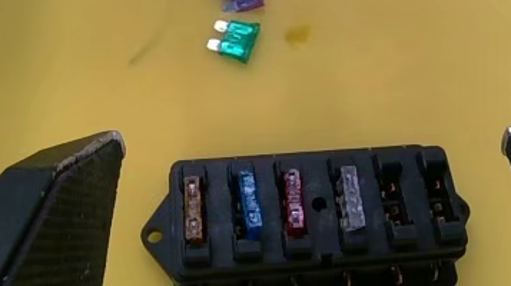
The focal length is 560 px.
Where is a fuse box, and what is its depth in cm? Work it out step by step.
Location: (359, 223)
Endpoints: (143, 240), (468, 217)
Apparent size = √((468 - 143)² + (240 - 217)²) = 326 px
Actual size ≈ 10.4 cm
Distance from the camera = focal length · actual size / apparent size = 560 · 10.4 / 326 = 17.9 cm
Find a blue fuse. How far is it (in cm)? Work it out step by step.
Location: (245, 178)
Endpoints: (245, 170), (255, 240)
Apparent size = √((255 - 245)² + (240 - 170)²) = 71 px
Actual size ≈ 2.1 cm
Distance from the camera = focal length · actual size / apparent size = 560 · 2.1 / 71 = 16.6 cm
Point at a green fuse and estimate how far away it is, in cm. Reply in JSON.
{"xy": [242, 35], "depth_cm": 22.6}
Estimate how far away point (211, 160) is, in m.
0.177
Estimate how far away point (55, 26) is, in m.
0.225
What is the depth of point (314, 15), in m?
0.238
